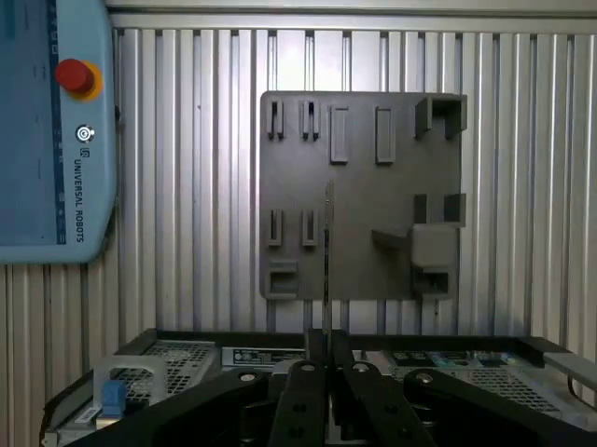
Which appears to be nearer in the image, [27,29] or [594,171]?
[27,29]

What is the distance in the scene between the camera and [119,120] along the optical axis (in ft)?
1.268

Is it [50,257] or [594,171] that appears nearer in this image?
[50,257]

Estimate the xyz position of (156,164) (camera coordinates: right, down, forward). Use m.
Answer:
(-0.150, -0.067, 0.387)

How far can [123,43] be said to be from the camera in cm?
38.4

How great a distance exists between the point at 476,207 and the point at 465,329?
0.434ft

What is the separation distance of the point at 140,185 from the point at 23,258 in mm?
129

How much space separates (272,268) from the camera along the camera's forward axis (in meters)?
0.349

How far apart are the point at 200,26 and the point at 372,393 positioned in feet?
1.332

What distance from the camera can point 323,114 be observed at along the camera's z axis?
1.246ft

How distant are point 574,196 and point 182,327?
0.445m

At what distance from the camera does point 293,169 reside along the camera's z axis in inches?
15.03

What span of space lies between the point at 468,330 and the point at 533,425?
1.148ft

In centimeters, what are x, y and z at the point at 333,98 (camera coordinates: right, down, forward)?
(3.7, -13.5, 38.0)

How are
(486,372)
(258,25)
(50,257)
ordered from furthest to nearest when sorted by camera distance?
(258,25) → (50,257) → (486,372)

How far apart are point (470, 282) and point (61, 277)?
0.437m

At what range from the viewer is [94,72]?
1.125 feet

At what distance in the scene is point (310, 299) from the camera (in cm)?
38.9

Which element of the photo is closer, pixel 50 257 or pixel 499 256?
pixel 50 257

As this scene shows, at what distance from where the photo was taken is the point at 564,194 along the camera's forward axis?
0.393 m

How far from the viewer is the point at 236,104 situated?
38.9 centimetres

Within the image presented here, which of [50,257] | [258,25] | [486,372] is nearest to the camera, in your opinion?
[486,372]

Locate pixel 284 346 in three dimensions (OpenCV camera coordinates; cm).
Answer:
(-1.4, 12.3, 37.8)
